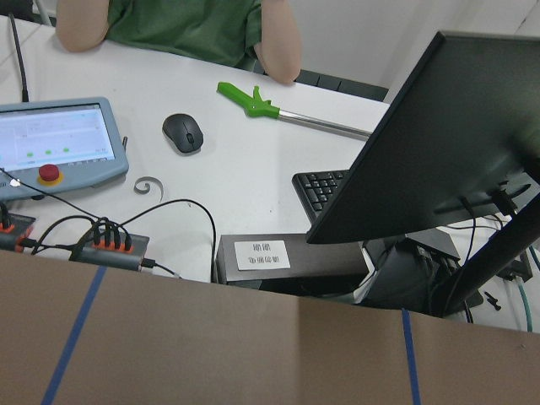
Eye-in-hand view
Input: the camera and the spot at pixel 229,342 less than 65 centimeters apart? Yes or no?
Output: yes
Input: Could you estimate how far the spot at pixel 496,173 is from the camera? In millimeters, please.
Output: 509 millimeters
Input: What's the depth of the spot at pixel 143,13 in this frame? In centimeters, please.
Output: 83.7 centimeters
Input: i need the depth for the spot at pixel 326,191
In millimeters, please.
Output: 721 millimeters
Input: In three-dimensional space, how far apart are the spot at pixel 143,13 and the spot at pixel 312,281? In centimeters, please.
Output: 67.9 centimeters
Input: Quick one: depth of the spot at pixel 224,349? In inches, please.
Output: 17.2 inches
